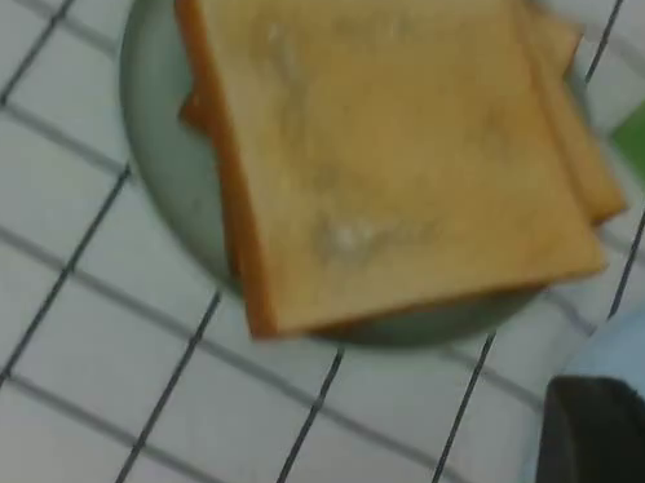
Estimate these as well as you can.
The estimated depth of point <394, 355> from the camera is 422 mm.
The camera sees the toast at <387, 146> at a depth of 378 mm.
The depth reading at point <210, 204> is 403 mm.
